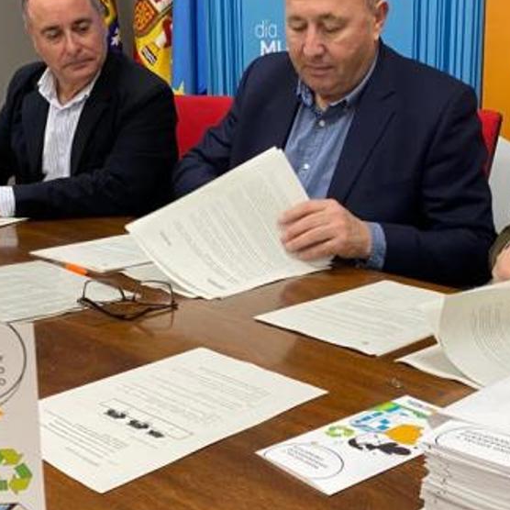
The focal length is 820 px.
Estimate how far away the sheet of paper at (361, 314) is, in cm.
115.3
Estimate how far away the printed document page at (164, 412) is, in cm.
84.1
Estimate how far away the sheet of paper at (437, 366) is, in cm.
96.8
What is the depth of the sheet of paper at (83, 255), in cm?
152.9
